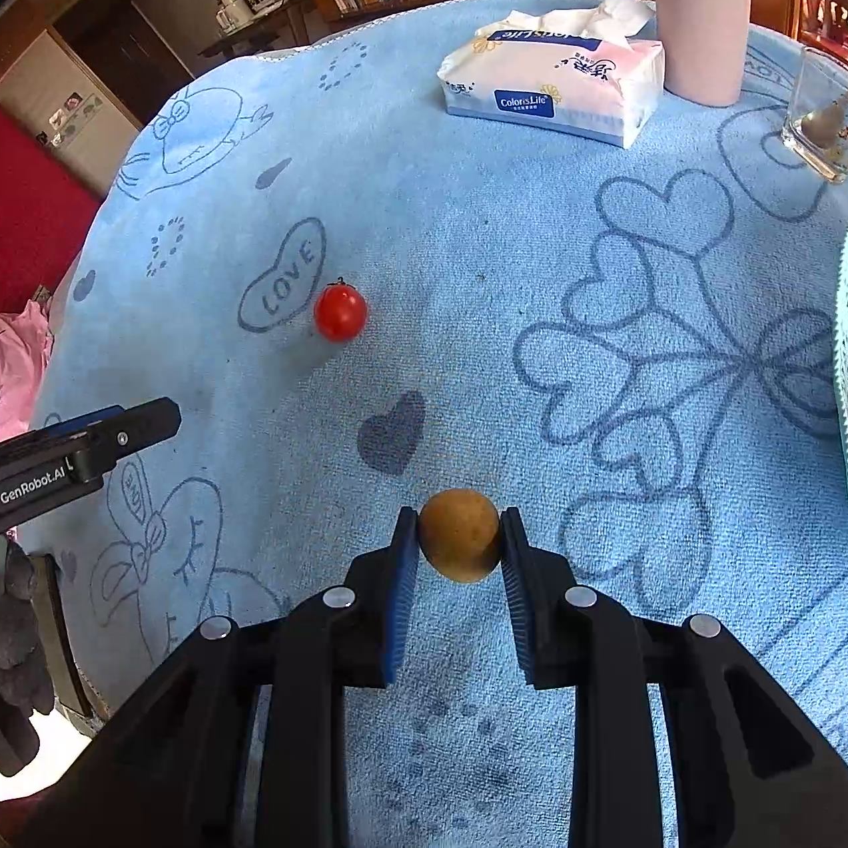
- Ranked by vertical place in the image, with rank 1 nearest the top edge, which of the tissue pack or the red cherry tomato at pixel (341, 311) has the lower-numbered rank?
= the tissue pack
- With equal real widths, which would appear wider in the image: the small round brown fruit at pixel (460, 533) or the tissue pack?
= the small round brown fruit
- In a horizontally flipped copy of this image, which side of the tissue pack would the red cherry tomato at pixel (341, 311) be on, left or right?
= right
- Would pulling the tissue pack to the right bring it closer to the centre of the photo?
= no
